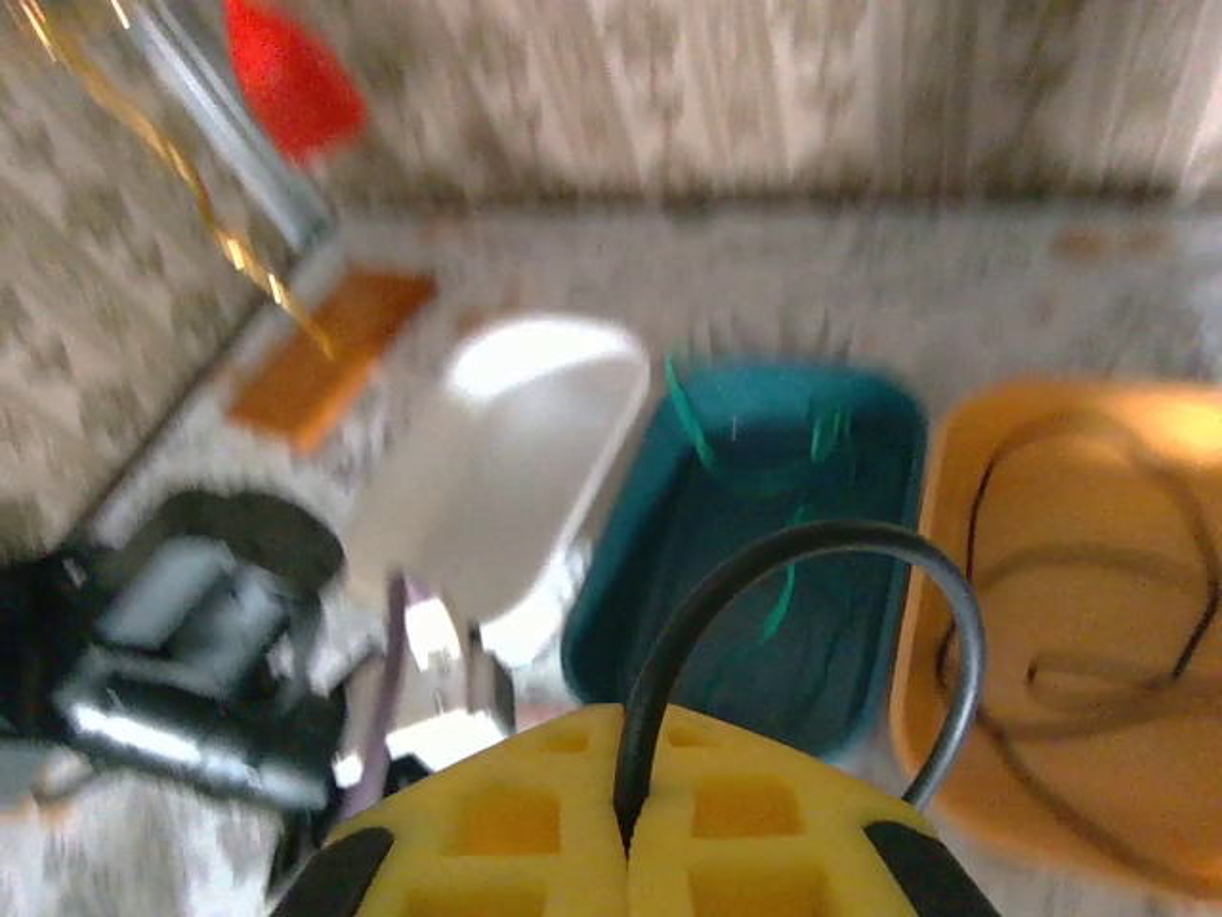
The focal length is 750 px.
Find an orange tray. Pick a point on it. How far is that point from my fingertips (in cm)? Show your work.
Where the fingertips would meet: at (626, 742), depth ~ 9.3 cm
Orange tray: at (1108, 554), depth ~ 40.0 cm
Forward = object depth - fingertip depth = 40.0 - 9.3 = 30.7 cm
Right of the fingertips ~ 26.6 cm
Down from the fingertips ~ 1.7 cm
Total distance = sqrt(forward**2 + right**2 + down**2) = sqrt(30.7**2 + 26.6**2 + 1.7**2) = 40.7 cm
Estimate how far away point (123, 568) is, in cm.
25.7
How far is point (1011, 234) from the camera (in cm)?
55.9
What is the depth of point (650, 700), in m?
0.076
